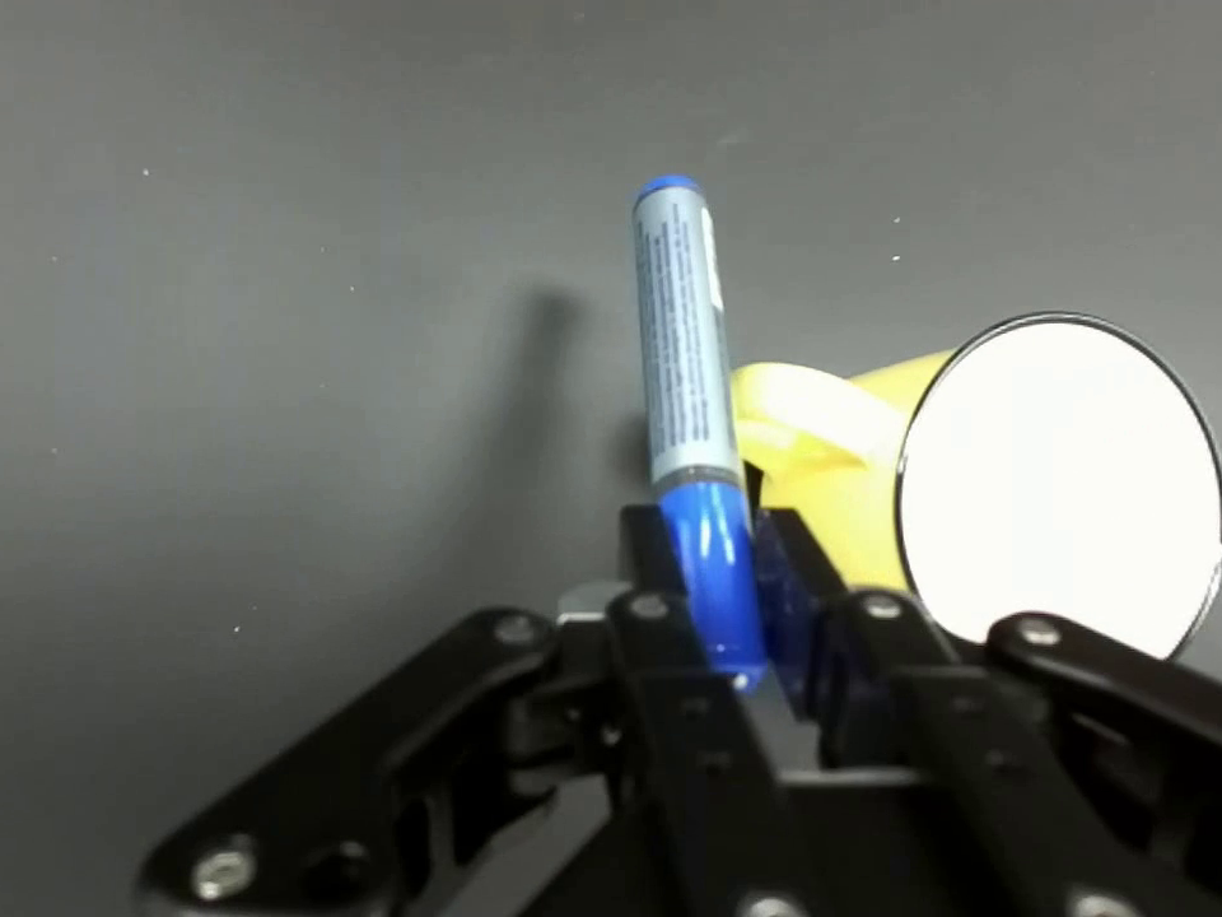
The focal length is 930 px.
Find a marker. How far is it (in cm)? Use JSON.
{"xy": [699, 488], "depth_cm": 17.6}
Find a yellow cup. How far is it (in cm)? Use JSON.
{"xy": [1067, 428], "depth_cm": 23.9}
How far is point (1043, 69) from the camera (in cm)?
33.4
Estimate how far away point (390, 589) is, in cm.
27.5
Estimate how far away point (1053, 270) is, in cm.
33.1
